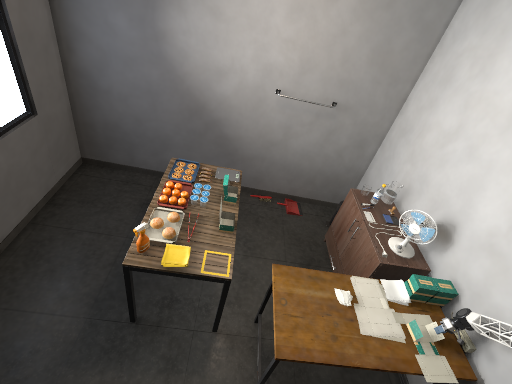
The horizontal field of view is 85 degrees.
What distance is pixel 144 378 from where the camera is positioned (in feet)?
6.250

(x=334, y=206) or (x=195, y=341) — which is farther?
(x=334, y=206)

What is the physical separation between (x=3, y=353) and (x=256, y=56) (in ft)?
9.736

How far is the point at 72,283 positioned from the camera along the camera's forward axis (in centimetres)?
228.6

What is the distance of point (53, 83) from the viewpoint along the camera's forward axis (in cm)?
263.9

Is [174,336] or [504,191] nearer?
[504,191]

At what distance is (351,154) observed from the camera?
3.284 metres

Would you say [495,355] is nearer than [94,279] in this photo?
Yes

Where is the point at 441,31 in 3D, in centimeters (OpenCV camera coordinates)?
(163.5, -141.4, 247.8)

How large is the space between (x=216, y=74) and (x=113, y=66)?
0.992 meters

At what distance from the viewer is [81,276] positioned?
2346 mm

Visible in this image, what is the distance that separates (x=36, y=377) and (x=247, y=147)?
8.486 ft

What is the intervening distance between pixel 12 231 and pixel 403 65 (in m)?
3.836

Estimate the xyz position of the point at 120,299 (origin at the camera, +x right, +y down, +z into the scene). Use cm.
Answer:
(-109.5, 86.8, 227.1)

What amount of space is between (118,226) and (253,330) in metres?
1.649

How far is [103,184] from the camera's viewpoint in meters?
3.213

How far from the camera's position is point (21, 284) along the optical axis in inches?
86.46

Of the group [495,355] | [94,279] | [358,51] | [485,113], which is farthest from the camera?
[358,51]

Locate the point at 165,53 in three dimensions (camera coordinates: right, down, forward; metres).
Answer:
(-0.847, -1.296, 2.631)

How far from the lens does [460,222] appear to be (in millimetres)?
1976

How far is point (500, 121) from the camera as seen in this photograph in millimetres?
1814

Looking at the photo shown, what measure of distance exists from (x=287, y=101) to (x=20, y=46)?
227.5 centimetres

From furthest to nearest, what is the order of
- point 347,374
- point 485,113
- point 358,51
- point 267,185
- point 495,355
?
point 267,185, point 358,51, point 347,374, point 485,113, point 495,355
